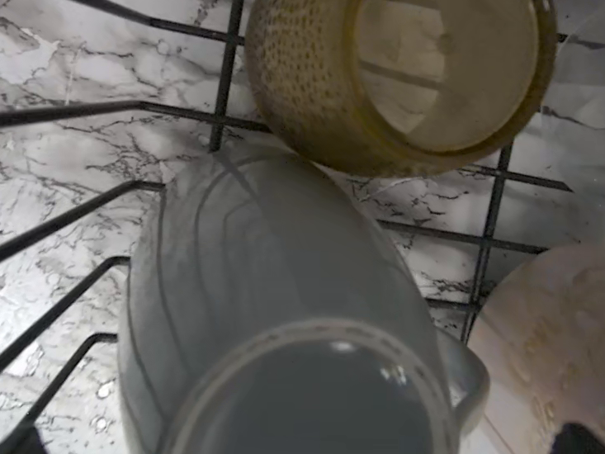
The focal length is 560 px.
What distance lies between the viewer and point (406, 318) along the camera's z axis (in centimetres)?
10.6

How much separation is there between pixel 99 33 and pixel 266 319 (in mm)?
140

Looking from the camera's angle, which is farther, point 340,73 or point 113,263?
point 113,263

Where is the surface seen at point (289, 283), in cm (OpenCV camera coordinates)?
(-0.3, 0.9, 10.5)

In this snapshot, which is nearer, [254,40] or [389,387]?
[389,387]

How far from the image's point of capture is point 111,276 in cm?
21.5

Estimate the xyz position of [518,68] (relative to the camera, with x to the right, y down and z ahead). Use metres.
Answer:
(0.046, -0.032, 0.116)

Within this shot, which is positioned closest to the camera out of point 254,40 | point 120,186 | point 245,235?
point 245,235

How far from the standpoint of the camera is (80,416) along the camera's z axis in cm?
22.7

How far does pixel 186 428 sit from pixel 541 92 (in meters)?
0.094

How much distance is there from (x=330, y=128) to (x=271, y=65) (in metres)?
0.029

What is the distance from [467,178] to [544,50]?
0.121 m

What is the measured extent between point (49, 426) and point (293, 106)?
0.164m

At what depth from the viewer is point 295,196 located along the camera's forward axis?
134mm

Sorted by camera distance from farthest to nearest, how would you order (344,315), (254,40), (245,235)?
1. (254,40)
2. (245,235)
3. (344,315)

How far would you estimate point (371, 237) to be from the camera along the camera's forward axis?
5.00 inches

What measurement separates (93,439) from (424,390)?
6.80 inches

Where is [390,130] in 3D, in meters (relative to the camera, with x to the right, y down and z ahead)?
(0.018, -0.020, 0.115)

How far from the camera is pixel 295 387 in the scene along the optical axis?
0.322 ft

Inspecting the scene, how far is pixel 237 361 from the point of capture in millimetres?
95

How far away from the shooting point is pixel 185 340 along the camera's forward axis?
103 millimetres

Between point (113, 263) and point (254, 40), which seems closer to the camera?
point (254, 40)

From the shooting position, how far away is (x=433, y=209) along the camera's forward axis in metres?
0.235
